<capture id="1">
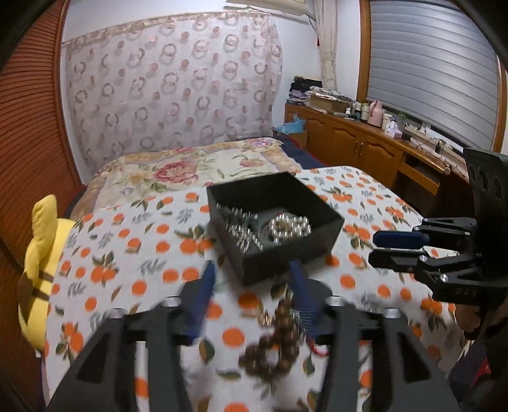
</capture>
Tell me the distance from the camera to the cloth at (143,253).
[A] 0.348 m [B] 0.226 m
B
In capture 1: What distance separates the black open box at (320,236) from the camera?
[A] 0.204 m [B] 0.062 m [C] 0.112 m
A
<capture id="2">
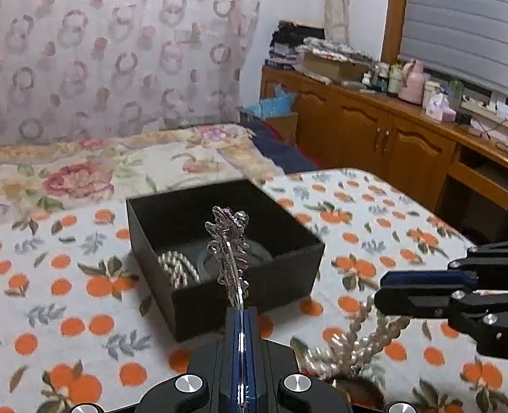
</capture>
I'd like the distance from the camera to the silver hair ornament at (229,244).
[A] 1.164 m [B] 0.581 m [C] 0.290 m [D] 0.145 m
D
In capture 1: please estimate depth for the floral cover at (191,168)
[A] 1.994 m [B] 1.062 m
B
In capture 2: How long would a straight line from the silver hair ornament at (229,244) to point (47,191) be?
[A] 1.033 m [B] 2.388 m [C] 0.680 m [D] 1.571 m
A
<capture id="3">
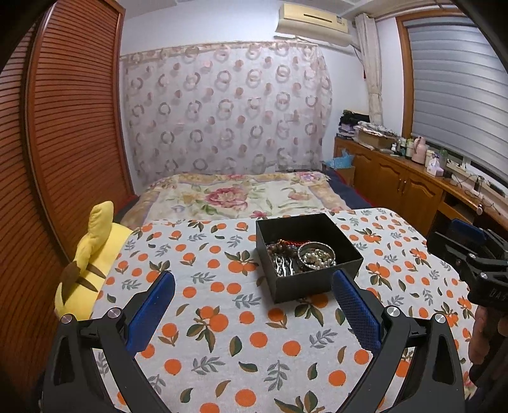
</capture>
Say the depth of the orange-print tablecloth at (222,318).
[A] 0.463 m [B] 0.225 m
B
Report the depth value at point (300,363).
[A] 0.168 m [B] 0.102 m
A
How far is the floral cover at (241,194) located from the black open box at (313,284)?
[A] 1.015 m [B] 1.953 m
A
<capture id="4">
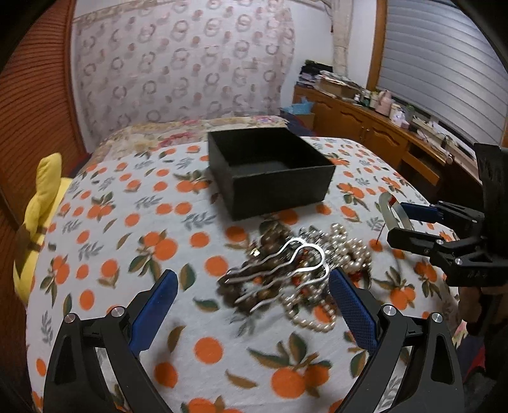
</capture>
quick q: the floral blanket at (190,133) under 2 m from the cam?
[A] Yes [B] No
A
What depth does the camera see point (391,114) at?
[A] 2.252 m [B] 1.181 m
B
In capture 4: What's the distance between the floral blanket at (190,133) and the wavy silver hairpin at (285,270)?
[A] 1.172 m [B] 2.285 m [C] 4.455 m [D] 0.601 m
A
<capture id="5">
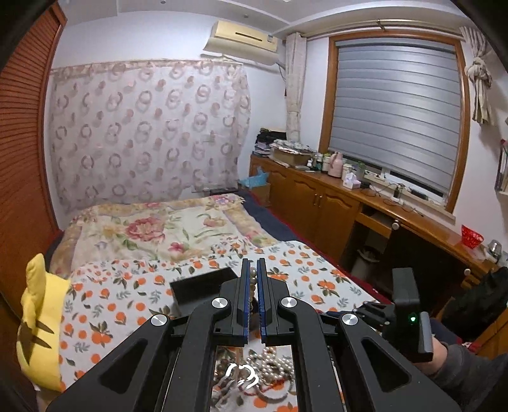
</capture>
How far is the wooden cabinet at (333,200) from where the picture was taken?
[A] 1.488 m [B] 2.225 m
A
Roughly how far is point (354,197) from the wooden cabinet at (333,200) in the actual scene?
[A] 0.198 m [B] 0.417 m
A
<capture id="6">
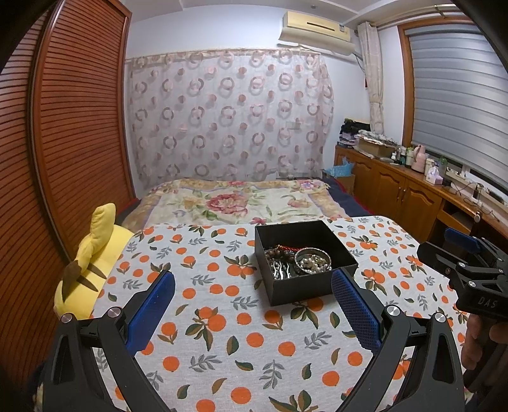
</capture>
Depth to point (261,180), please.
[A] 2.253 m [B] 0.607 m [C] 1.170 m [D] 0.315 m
A
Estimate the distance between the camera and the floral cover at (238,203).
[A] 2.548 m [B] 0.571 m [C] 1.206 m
C
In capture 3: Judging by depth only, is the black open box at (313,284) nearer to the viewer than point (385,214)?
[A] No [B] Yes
B
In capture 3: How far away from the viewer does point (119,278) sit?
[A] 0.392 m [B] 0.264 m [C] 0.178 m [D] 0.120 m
B
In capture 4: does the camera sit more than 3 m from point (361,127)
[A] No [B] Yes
A
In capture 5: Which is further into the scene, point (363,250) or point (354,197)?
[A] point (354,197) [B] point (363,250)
B
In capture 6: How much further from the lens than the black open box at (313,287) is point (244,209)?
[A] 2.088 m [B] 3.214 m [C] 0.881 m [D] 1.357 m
C
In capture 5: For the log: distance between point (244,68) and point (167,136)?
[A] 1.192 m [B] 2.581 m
A
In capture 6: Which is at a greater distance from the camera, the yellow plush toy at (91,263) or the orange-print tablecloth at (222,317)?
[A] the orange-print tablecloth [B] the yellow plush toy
B
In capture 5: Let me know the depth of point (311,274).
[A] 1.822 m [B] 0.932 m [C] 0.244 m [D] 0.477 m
D
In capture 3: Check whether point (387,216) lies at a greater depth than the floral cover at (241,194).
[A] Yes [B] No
B
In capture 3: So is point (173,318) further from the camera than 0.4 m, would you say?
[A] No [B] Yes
A
